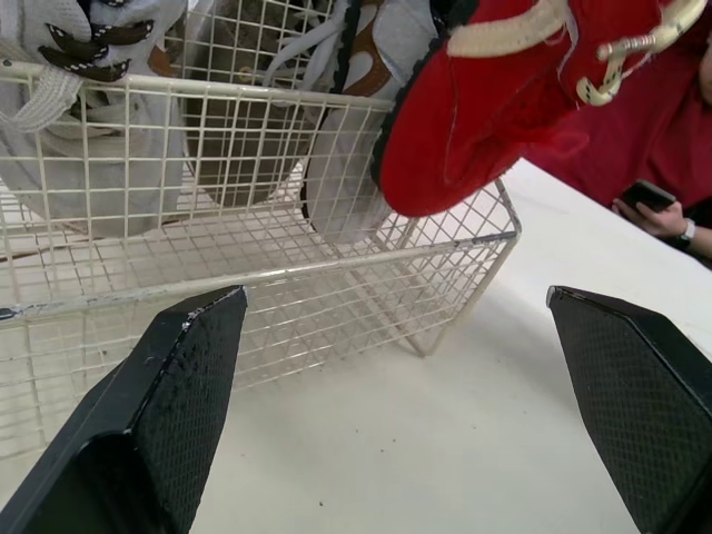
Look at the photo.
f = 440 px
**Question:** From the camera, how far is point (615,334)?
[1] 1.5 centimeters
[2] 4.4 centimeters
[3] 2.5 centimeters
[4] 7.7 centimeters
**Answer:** 4

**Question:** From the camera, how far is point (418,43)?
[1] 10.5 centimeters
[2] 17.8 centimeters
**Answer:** 2

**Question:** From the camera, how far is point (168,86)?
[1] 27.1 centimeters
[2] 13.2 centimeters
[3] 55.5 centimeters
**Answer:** 2

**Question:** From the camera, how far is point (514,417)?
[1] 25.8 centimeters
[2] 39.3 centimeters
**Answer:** 1

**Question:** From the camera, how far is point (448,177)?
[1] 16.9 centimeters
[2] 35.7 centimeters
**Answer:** 1

